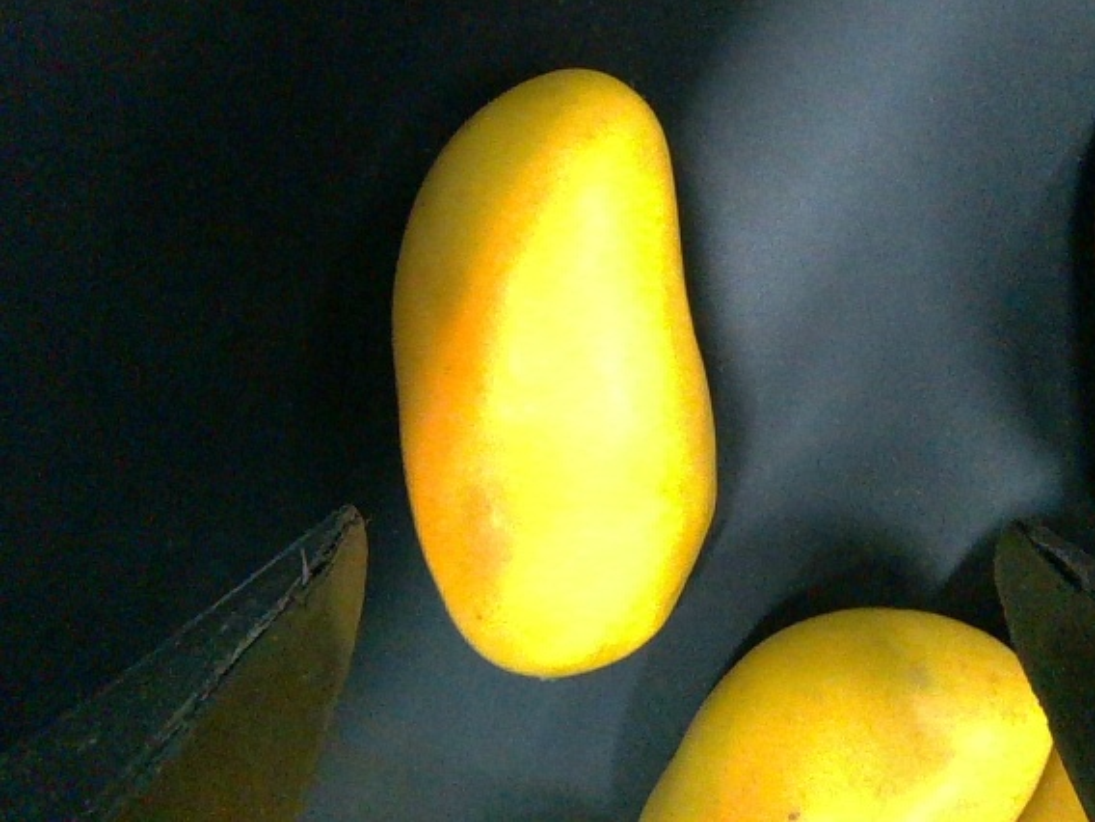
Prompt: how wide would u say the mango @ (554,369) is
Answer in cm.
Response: 6.0cm

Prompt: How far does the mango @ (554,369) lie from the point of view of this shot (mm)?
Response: 136mm

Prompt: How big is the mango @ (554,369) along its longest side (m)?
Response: 0.114m

